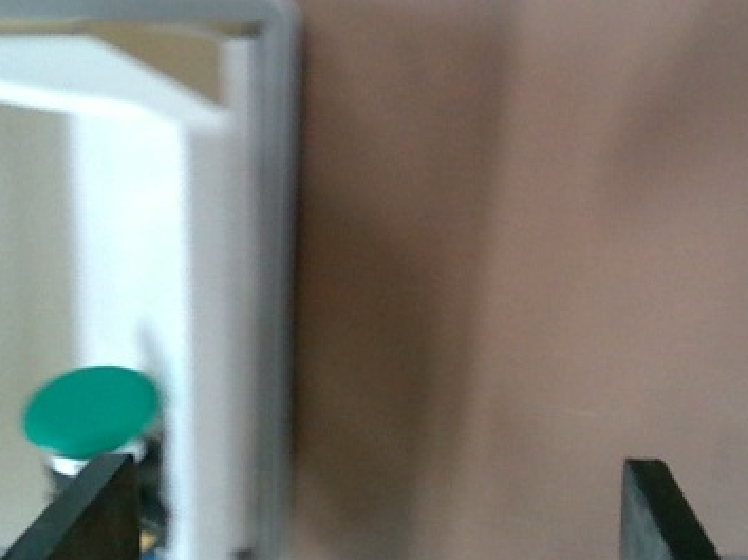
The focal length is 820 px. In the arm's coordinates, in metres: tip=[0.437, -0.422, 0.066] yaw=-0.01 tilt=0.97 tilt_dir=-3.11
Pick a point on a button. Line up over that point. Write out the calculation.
Button: at (91, 406)
Spot straight below the gripper: (630, 417)
Offset right in the image ≈ -0.206 m
Offset up in the image ≈ -0.042 m
Image right, in the arm's axes = (cos(yaw), sin(yaw)) = (cos(-0.01), sin(-0.01)) = (1.000, -0.010)
Image up, in the arm's axes = (-sin(yaw), cos(yaw)) = (0.010, 1.000)
Move = offset right * image right + offset up * image up = -0.206 * (1.000, -0.010) + (-0.042) * (0.010, 1.000) = (-0.206, -0.040) m
New position = tip + move = (0.437, -0.422) + (-0.206, -0.040) = (0.231, -0.462) m
Distance to move = sqrt((-0.206)^2 + (-0.040)^2) = 0.210 m
Lined up to begin with (within 0.02 m)? 0.210 >= 0.02, so no
